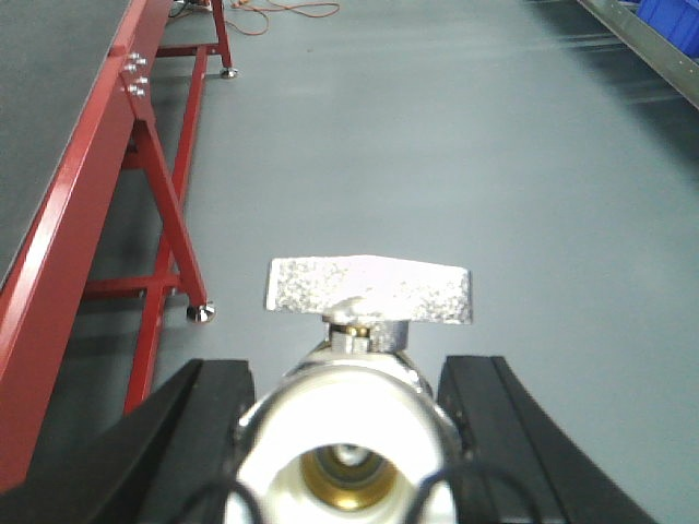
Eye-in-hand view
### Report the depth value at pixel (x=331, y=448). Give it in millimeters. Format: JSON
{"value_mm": 116}

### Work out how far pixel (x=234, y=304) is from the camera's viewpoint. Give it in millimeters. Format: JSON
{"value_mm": 1496}

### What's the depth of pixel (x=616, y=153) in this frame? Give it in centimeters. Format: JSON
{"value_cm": 194.8}

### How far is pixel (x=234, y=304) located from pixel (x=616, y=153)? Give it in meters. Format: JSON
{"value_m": 1.456}

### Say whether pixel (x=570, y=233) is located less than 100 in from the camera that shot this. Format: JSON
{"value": true}

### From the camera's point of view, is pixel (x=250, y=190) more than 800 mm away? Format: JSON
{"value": true}

